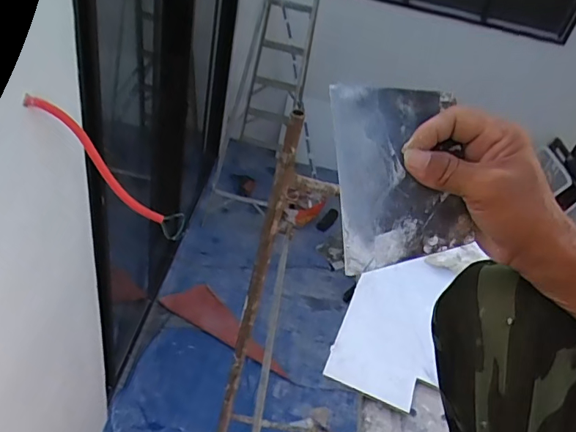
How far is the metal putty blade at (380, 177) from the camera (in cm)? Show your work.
Endpoints: (357, 86), (357, 276)
Physical size ≈ 14.2 cm
Size in pixels = 276 - 86 = 190 px
Focal length ≈ 480 px
Distance = focal length · physical size / size in pixels = 480 · 14.2 / 190 = 35.9 cm
